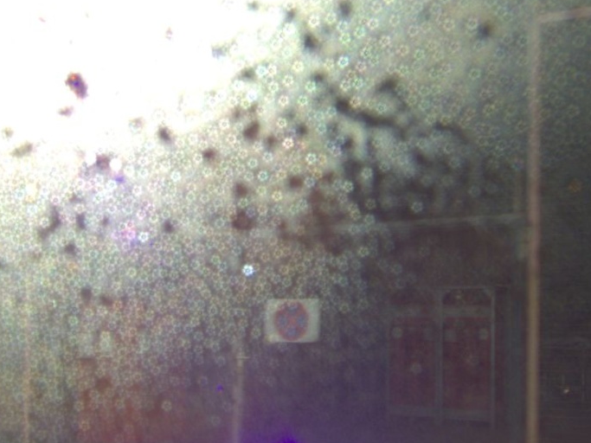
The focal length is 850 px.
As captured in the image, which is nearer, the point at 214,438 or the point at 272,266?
the point at 214,438

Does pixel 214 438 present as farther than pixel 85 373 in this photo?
Yes

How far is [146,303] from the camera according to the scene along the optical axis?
7.19 metres

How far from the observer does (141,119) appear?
15.3m

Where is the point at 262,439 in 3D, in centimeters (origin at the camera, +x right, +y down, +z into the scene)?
(-39, 247, 988)

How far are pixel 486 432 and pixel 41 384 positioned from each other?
6.53 m

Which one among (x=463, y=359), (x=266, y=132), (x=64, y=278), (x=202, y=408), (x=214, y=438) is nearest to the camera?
(x=64, y=278)

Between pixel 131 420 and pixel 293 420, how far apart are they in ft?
10.2

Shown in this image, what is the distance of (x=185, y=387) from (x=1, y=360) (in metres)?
1.80

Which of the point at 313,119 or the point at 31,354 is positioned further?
the point at 313,119

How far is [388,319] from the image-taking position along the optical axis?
1243 cm

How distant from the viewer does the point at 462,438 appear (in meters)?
10.7

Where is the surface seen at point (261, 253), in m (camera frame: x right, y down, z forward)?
(-0.40, 0.34, 9.71)

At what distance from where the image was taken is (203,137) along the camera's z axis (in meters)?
16.2

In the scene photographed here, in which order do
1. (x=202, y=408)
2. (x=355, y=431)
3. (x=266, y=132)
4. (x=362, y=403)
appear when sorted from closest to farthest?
1. (x=202, y=408)
2. (x=355, y=431)
3. (x=362, y=403)
4. (x=266, y=132)

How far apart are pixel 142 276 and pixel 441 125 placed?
923 cm

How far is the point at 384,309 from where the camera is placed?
13.5 meters

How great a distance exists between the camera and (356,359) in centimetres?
1363

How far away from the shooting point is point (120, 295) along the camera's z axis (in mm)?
7168

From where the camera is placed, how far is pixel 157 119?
15.2 m

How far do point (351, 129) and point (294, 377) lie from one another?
5.93 metres

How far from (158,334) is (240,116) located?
26.4 ft

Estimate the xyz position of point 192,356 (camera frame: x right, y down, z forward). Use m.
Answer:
(-1.05, 1.32, 8.49)
